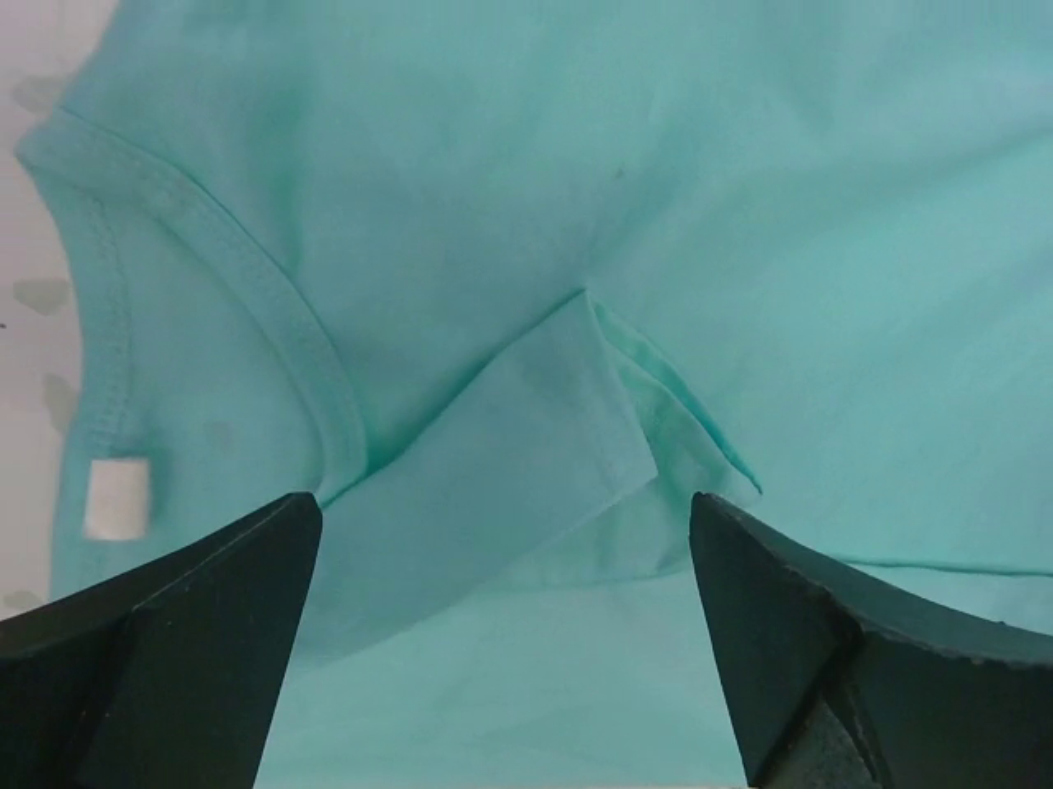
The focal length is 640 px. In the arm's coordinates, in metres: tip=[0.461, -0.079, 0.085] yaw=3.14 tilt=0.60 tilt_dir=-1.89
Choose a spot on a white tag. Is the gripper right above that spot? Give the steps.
White tag: at (117, 498)
Going straight down, the gripper lands at: (465, 417)
Offset right in the image: about -0.108 m
Offset up in the image: about -0.019 m
Image right, in the arm's axes = (cos(yaw), sin(yaw)) = (cos(3.14), sin(3.14)) = (-1.000, 0.002)
Image up, in the arm's axes = (-sin(yaw), cos(yaw)) = (-0.002, -1.000)
Move = offset right * image right + offset up * image up = -0.108 * (-1.000, 0.002) + (-0.019) * (-0.002, -1.000) = (0.108, 0.019) m
Goal = tip + move = (0.461, -0.079) + (0.108, 0.019) = (0.569, -0.060) m
Distance to move = sqrt(0.108^2 + 0.019^2) = 0.110 m
Lined up (within 0.02 m)? 0.110 >= 0.02, so no
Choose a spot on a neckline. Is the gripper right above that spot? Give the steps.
Neckline: at (280, 313)
Going straight down, the gripper lands at: (465, 417)
Offset right in the image: about -0.055 m
Offset up in the image: about 0.036 m
Image right, in the arm's axes = (cos(yaw), sin(yaw)) = (cos(3.14), sin(3.14)) = (-1.000, 0.002)
Image up, in the arm's axes = (-sin(yaw), cos(yaw)) = (-0.002, -1.000)
Move = offset right * image right + offset up * image up = -0.055 * (-1.000, 0.002) + 0.036 * (-0.002, -1.000) = (0.055, -0.036) m
Goal = tip + move = (0.461, -0.079) + (0.055, -0.036) = (0.516, -0.115) m
Distance to move = sqrt(0.055^2 + (-0.036)^2) = 0.066 m
Lined up (within 0.02 m)? 0.066 >= 0.02, so no
